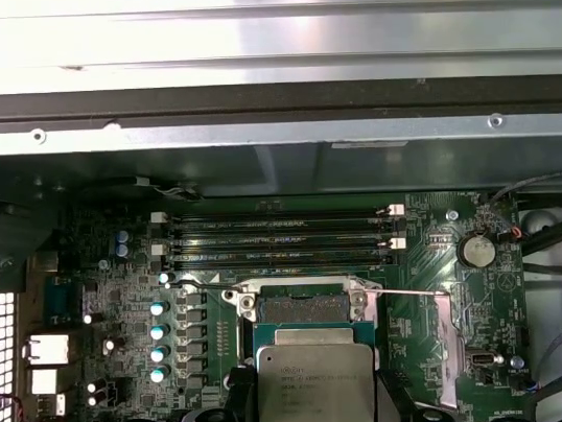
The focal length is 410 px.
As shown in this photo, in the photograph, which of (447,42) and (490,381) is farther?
(447,42)

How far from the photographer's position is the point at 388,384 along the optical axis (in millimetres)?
133

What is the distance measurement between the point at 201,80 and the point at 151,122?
0.190m

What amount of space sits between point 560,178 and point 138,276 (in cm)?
26.8

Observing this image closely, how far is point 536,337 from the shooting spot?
10.55 inches

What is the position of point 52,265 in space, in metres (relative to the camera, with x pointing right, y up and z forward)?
(-0.137, -0.033, 0.249)

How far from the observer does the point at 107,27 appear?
31.0 centimetres

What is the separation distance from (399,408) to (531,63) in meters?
0.283

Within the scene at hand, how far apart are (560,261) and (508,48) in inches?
6.15

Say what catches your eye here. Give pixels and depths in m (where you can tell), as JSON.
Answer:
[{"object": "cpu", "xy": [312, 392], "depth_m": 0.147}, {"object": "thin wire lever", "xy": [407, 292]}]

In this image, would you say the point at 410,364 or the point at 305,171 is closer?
the point at 305,171

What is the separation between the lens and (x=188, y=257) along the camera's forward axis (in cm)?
26.8

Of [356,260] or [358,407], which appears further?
[356,260]

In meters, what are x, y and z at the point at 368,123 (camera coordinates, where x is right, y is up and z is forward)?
(0.026, 0.026, 0.123)

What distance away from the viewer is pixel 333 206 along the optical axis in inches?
10.58

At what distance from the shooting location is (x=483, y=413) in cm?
25.0

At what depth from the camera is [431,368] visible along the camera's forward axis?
0.255 m

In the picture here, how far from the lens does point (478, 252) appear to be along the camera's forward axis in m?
0.257
